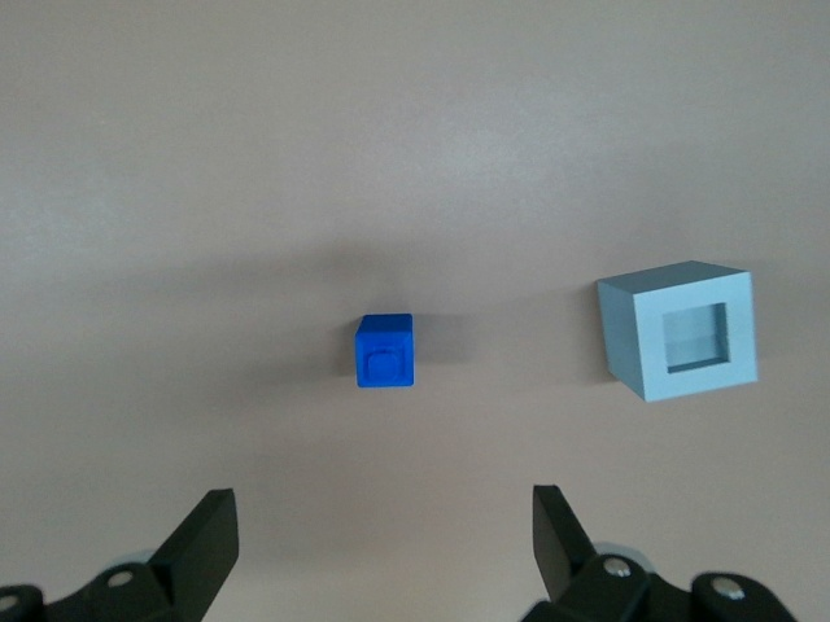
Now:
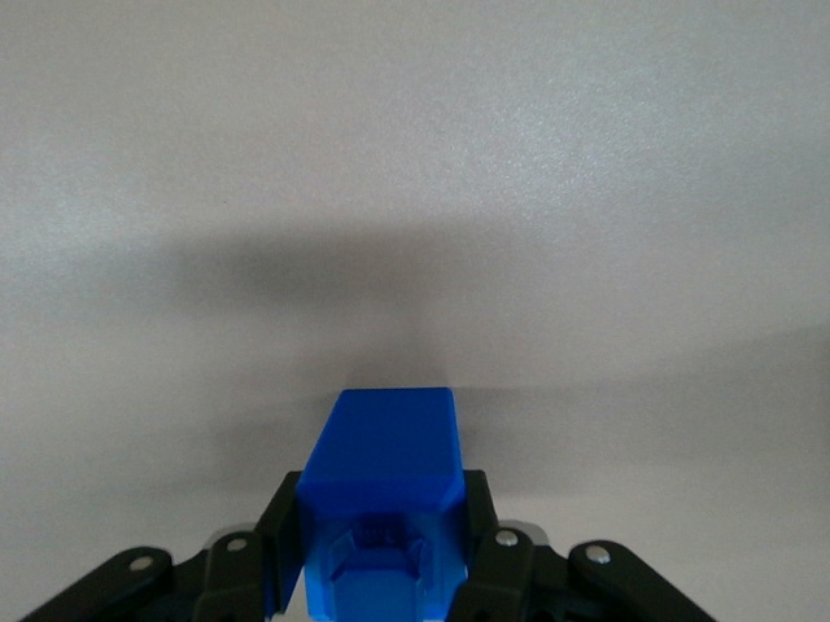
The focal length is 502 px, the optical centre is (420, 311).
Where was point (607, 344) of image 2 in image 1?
[478, 294]
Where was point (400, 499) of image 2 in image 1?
[391, 336]
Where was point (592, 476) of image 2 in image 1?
[474, 353]
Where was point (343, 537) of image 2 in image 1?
[372, 349]
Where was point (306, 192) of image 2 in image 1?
[351, 229]
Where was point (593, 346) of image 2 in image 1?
[472, 295]
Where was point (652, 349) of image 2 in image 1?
[497, 296]
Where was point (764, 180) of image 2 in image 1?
[538, 226]
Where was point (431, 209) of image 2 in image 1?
[403, 237]
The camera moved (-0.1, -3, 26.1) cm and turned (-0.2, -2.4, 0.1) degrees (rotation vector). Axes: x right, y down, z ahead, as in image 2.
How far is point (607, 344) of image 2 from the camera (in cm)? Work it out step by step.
Same point in image 1: (478, 294)
Lens distortion: small
Without the rotation = (478, 294) rotated by (0.2, 2.4, -0.1) degrees = (499, 292)
Parallax in x = 499 - 607 = -108 px
Pixels from centre = 499 - 420 = 79 px
Depth = (focal length · move right - pixels from centre · move ahead) / parallax = (502 · (-0.1) - 79 · 26.1) / (-108) = (-50.2 - 2061.9) / (-108) = -2112.1 / (-108) = 19.6 cm
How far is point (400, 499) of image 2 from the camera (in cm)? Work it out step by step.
Same point in image 1: (391, 336)
Lens distortion: small
Without the rotation = (391, 336) rotated by (0.2, 2.4, -0.1) degrees = (412, 334)
Parallax in y = 334 - 499 = -165 px
Pixels from centre = 334 - 311 = 23 px
Depth = (focal length · move down - pixels from centre · move ahead) / parallax = (502 · (-3) - 23 · 26.1) / (-165) = (-1506 - 600.3) / (-165) = -2106.3 / (-165) = 12.8 cm
